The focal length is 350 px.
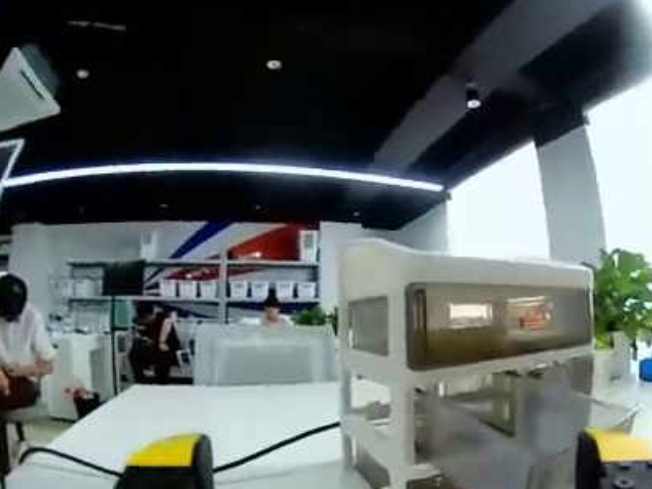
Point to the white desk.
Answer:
(267, 430)

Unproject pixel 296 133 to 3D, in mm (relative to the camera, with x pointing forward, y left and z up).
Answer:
(3537, 338, 1184)

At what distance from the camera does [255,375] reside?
0.959 m

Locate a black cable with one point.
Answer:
(98, 468)

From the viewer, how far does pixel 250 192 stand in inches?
192.39

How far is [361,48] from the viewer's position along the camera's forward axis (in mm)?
2301

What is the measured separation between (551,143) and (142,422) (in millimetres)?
3353

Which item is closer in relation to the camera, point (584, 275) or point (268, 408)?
point (584, 275)

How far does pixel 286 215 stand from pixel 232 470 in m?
5.312

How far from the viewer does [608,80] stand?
1777 mm

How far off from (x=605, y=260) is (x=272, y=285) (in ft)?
15.670

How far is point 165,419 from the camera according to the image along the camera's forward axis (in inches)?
20.64

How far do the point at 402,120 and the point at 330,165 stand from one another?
4.171 ft

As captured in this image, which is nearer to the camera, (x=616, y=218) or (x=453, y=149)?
(x=616, y=218)

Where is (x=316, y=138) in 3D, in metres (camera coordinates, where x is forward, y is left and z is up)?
(3.614, 0.131, 1.150)

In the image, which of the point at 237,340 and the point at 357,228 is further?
the point at 357,228

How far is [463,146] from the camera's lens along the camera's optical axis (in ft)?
11.409

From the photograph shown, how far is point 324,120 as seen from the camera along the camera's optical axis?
330.3 cm

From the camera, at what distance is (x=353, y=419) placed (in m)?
0.315
